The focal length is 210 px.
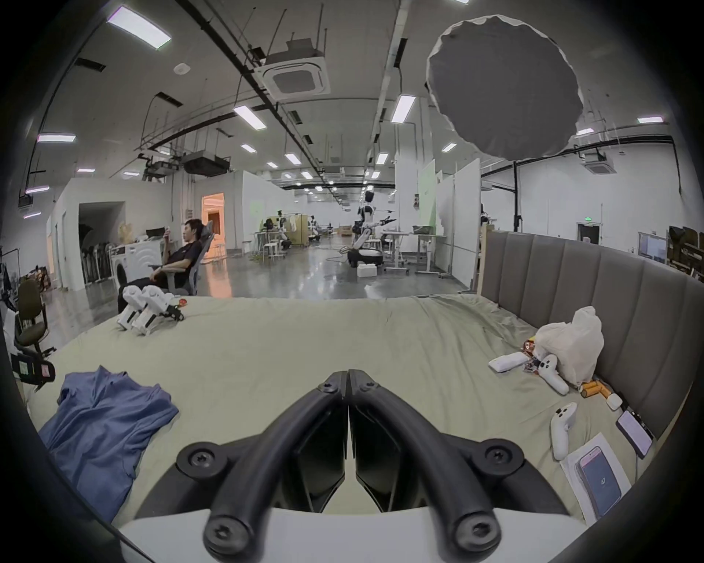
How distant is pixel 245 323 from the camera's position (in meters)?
0.717

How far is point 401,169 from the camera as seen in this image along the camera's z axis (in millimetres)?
5327

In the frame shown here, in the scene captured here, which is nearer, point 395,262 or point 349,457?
point 349,457

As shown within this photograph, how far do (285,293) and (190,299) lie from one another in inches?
72.61

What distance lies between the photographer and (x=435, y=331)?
2.147ft

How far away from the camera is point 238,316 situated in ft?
2.527

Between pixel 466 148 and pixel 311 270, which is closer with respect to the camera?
pixel 311 270

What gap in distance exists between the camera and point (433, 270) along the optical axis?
3.841 meters

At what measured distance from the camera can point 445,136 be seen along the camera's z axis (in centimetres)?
527.1

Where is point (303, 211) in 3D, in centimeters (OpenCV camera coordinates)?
(-166.1, -242.3, 674.7)

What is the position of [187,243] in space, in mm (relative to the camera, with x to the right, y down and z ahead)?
(-1574, -365, 1566)

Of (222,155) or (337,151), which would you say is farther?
(337,151)

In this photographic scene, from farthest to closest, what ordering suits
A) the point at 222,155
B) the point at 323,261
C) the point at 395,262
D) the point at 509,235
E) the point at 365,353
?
the point at 222,155 → the point at 323,261 → the point at 395,262 → the point at 509,235 → the point at 365,353

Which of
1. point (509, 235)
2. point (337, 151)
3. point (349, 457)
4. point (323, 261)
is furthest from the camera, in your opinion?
point (337, 151)

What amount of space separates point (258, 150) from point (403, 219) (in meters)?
5.651

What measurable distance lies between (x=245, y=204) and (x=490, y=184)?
9290 millimetres

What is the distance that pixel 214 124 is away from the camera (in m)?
4.339

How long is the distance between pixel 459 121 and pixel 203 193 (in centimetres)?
792.1

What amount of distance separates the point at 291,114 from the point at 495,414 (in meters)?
7.603

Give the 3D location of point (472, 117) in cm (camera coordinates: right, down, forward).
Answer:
(62.0, -84.8, 73.3)

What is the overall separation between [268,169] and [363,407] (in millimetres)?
8228

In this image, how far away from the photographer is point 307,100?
4.477 metres

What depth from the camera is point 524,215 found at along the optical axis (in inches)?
211.32
